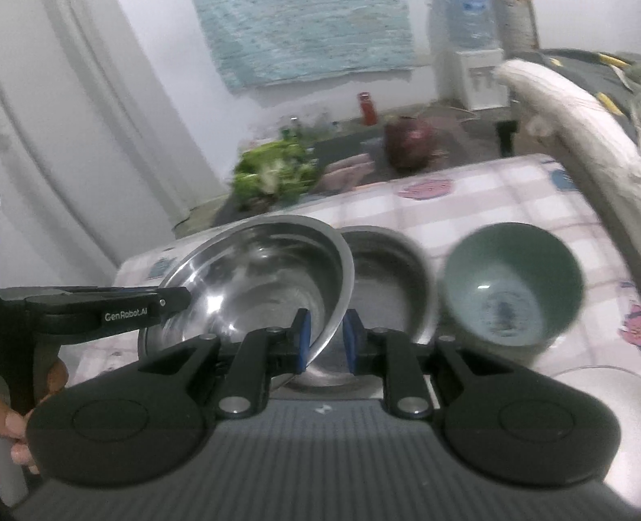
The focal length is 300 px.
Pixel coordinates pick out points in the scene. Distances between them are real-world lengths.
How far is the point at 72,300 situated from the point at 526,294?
31.2cm

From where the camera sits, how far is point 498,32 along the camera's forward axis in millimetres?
1115

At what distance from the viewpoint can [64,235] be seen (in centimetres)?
95.1

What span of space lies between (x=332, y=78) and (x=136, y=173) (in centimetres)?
130.3

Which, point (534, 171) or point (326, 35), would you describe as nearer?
point (534, 171)

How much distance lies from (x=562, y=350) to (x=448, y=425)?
0.722 ft

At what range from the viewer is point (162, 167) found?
5.021ft

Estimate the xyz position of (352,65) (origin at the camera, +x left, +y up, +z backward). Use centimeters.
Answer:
(-19.1, 117.4, -155.8)

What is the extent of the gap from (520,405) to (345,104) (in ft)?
6.580

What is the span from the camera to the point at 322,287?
18.5 cm

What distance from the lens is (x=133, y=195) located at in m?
1.357

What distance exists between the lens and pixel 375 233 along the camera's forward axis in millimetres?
274

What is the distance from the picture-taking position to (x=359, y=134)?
676 mm

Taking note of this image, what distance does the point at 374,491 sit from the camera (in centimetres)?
3.6

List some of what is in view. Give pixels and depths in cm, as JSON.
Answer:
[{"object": "large steel bowl", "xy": [254, 281], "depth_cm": 21.1}, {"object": "ceramic bowl", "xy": [514, 285], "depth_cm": 22.8}]

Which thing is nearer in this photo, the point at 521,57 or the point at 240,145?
the point at 521,57

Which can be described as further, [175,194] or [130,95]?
[175,194]

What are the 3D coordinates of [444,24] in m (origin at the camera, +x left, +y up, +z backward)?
(-0.713, 1.344, -1.239)
